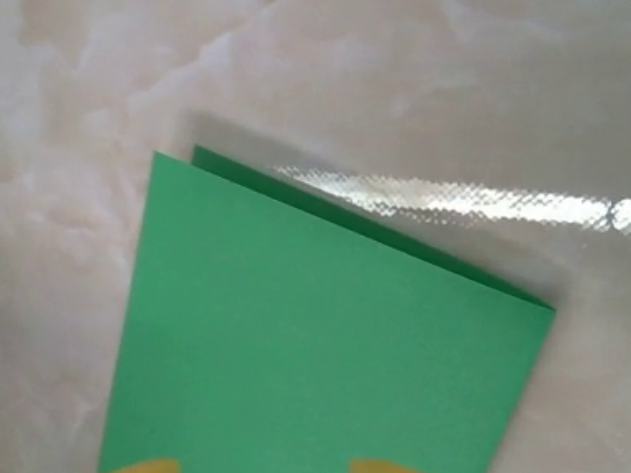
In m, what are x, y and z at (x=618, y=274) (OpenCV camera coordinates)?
(0.054, 0.007, 0.119)

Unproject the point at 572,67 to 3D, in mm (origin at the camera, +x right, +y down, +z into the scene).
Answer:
(46, -30, 119)

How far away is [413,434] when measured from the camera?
0.464ft

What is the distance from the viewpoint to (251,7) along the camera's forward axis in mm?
149

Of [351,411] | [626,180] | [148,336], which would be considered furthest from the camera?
[148,336]

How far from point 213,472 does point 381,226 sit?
0.273 feet

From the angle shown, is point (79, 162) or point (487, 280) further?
point (79, 162)

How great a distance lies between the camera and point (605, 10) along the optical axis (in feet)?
0.380

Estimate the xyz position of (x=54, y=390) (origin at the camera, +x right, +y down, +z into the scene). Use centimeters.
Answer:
(-8.3, 4.9, 19.9)

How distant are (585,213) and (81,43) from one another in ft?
0.449

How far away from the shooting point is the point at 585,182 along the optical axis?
0.120m

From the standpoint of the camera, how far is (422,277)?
0.137m

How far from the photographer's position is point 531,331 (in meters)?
0.128

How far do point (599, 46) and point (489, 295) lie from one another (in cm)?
4.9

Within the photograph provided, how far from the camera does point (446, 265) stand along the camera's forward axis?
0.134 meters

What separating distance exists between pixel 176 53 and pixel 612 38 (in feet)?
0.322

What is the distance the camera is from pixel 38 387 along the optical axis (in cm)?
20.3

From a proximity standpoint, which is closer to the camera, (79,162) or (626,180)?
(626,180)

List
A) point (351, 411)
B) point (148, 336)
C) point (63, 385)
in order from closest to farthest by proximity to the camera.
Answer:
point (351, 411) → point (148, 336) → point (63, 385)

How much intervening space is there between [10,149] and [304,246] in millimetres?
108

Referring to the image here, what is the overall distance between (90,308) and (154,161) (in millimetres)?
51

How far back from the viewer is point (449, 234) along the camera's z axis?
0.133 metres

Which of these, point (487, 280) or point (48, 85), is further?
point (48, 85)
